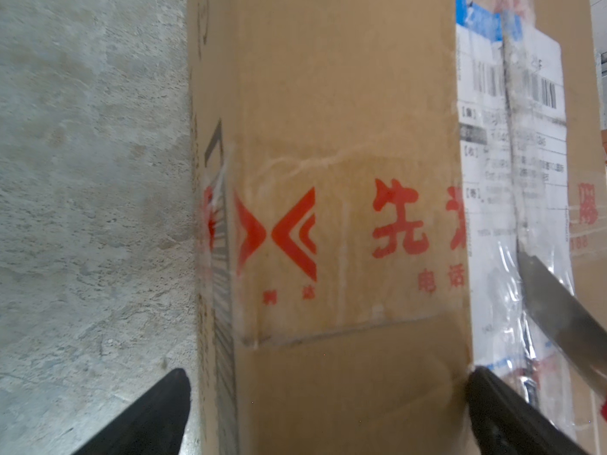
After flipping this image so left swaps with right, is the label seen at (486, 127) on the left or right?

left

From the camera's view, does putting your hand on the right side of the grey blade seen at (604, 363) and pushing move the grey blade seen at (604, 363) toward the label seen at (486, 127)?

yes

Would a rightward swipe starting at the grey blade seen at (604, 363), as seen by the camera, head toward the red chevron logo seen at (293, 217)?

no

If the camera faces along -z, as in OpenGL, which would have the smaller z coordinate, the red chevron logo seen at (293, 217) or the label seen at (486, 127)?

the label

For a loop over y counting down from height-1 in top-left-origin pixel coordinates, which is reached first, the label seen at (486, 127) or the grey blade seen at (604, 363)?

the grey blade

